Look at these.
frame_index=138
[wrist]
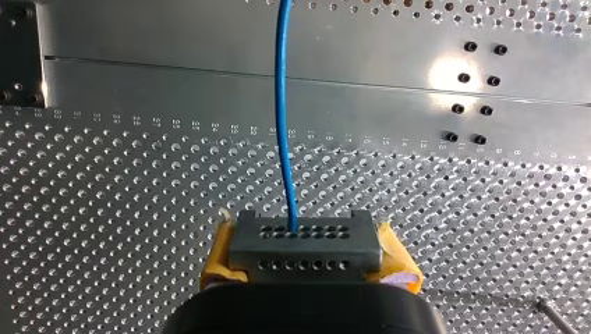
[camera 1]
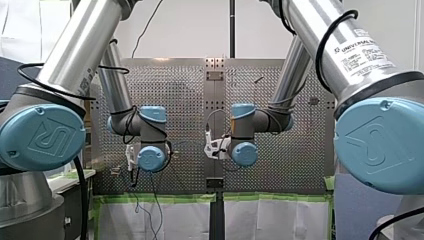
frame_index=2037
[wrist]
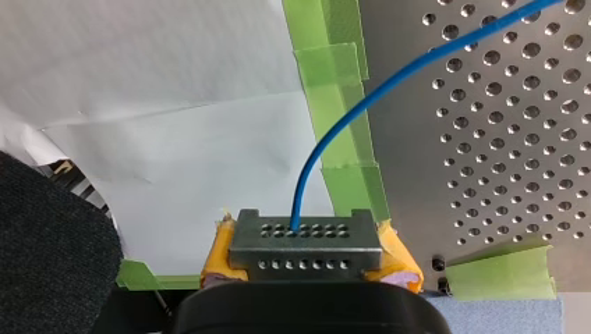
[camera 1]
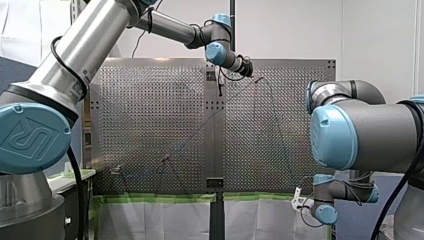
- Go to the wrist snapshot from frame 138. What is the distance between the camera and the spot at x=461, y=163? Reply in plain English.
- The spot at x=461, y=163 sits about 45.0 centimeters away.
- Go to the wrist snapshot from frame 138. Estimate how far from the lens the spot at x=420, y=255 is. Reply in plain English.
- The spot at x=420, y=255 sits about 48.3 centimeters away.
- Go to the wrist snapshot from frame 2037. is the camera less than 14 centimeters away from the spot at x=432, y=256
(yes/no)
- No
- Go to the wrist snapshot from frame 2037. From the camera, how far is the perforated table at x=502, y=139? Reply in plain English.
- 27.1 centimeters from the camera.
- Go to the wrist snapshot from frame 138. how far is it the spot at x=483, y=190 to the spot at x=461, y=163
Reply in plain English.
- It's about 4.0 centimeters.
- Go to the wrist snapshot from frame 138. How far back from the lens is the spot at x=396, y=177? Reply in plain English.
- About 45.4 centimeters from the camera.
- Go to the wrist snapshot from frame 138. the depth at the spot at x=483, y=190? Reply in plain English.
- 45.9 centimeters from the camera.
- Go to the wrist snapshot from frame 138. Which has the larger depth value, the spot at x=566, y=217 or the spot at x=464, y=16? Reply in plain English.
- The spot at x=566, y=217 lies farther out.
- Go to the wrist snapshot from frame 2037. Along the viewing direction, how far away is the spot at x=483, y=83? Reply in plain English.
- The depth is 24.9 centimeters.
